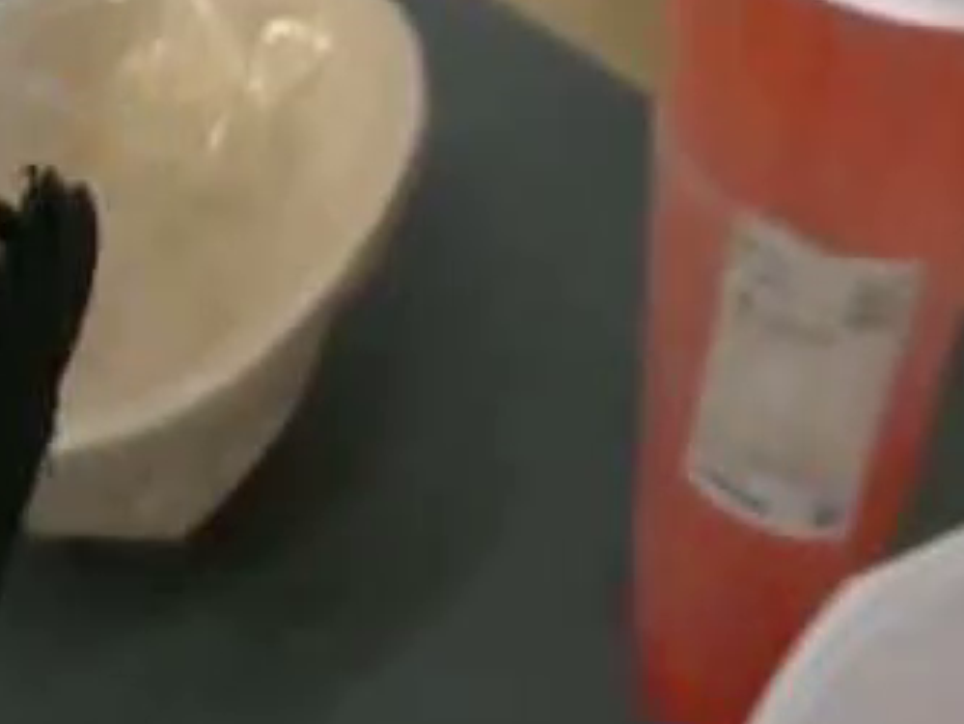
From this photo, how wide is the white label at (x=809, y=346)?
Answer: Roughly 1.5in.
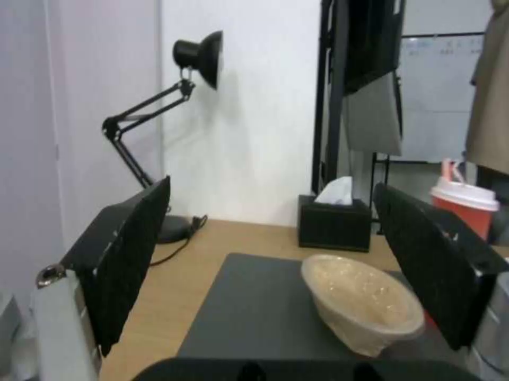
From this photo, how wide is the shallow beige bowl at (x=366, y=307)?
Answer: Roughly 5.4in.
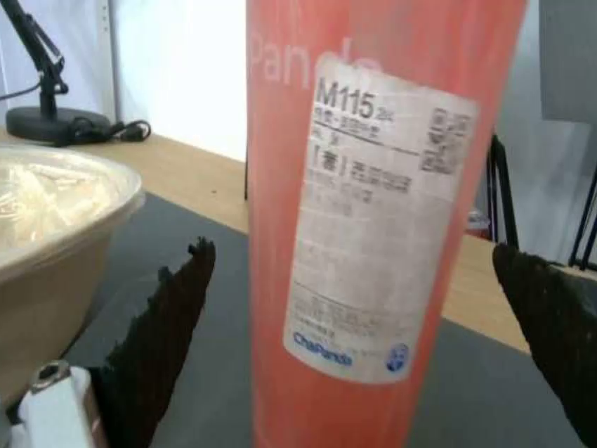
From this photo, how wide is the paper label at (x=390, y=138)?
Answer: Roughly 1.4in.
